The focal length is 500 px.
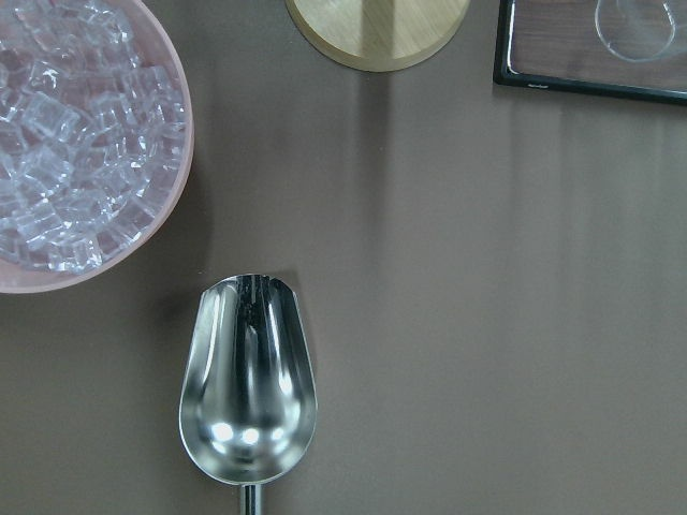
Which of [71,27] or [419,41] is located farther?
[419,41]

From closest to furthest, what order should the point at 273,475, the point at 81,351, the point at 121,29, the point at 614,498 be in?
the point at 121,29 → the point at 273,475 → the point at 81,351 → the point at 614,498

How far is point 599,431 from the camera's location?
0.405 meters

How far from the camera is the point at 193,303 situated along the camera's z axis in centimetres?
38.6

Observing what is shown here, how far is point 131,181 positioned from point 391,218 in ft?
0.623

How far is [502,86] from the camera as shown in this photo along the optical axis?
39.6 cm

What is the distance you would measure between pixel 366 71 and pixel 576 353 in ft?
0.928

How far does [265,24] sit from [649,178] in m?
0.332

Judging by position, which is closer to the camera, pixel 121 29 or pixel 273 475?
pixel 121 29

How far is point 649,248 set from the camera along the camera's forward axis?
0.405 m

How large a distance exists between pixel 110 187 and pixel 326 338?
190 millimetres

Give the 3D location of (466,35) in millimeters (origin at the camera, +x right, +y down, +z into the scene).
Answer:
(96, -175, 393)

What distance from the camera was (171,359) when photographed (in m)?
0.386

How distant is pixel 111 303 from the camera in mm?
382

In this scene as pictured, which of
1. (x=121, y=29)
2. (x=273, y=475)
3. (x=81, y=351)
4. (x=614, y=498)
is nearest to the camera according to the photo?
(x=121, y=29)

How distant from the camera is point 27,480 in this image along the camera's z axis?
0.381 metres

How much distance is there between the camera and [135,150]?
32.8 centimetres

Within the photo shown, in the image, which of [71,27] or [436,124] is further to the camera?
[436,124]

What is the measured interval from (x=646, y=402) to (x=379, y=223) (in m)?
0.265

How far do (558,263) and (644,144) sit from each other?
0.395 ft

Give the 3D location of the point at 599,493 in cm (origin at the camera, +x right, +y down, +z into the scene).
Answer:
(20.9, 19.5, 40.7)

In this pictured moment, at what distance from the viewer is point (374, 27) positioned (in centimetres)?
38.0

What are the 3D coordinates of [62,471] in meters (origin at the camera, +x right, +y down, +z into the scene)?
(-0.218, 0.167, 0.382)
